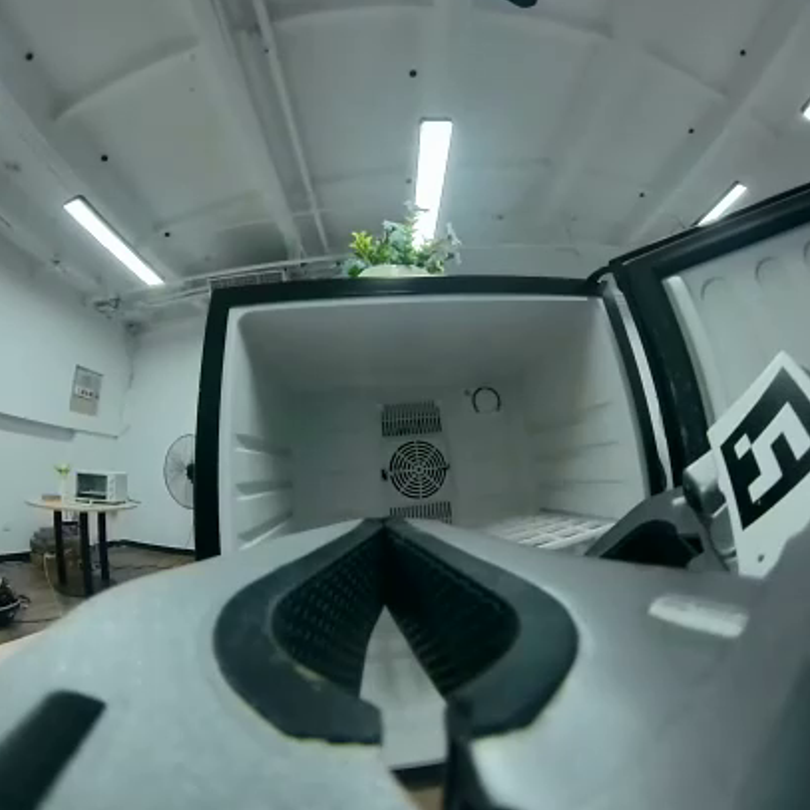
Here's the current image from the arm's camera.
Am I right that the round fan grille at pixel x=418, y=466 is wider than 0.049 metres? Yes.
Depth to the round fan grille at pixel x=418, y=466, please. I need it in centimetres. It's 41.5 centimetres away.
